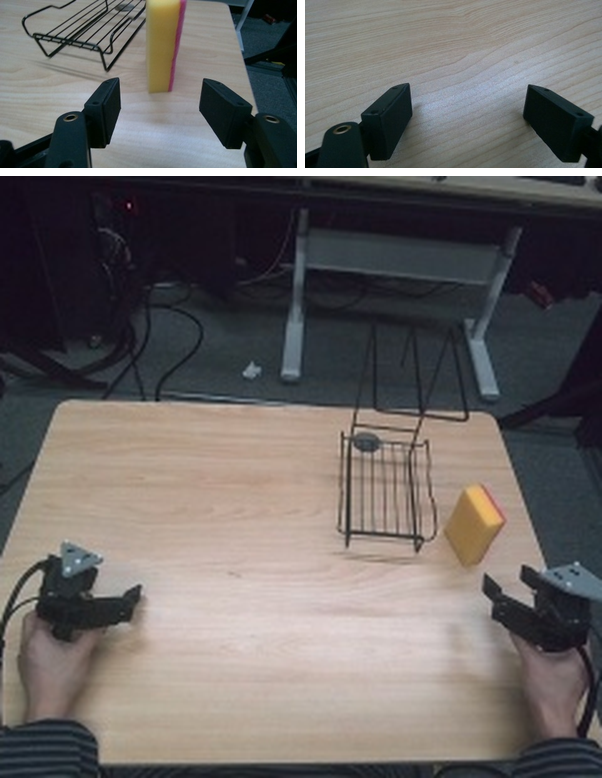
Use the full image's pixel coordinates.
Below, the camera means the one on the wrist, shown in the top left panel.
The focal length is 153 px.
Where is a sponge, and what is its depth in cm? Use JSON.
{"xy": [164, 45], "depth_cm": 14.3}
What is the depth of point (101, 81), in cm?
20.9
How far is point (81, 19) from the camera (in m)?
0.339
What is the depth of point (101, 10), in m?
0.363
